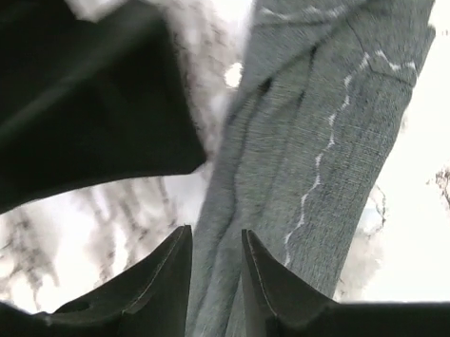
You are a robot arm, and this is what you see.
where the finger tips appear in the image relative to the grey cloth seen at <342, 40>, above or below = below
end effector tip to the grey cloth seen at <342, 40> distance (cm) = 11
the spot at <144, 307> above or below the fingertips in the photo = below
